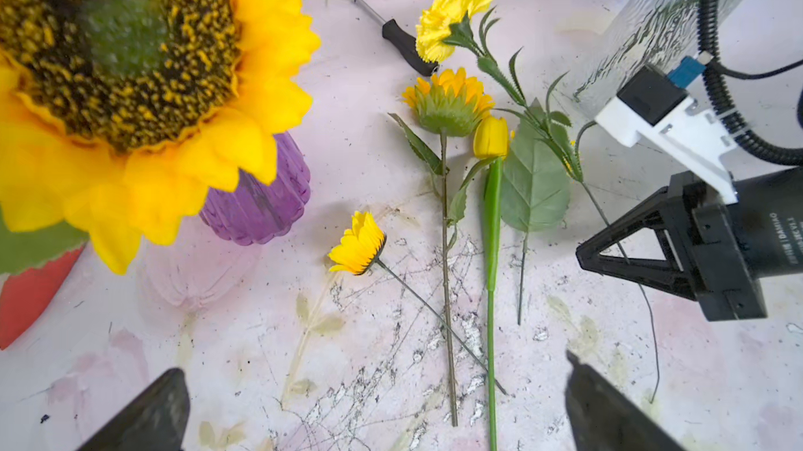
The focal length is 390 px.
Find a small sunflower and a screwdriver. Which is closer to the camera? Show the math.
Small sunflower: pixel (356, 252), depth ≈ 32.4 cm
Screwdriver: pixel (395, 36), depth ≈ 46.7 cm
Compare the depths: 32.4 < 46.7
Closer: small sunflower
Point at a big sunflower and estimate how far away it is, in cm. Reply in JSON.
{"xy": [75, 16], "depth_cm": 8.8}
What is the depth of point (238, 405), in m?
0.320
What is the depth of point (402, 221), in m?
0.387
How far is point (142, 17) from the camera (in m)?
0.096
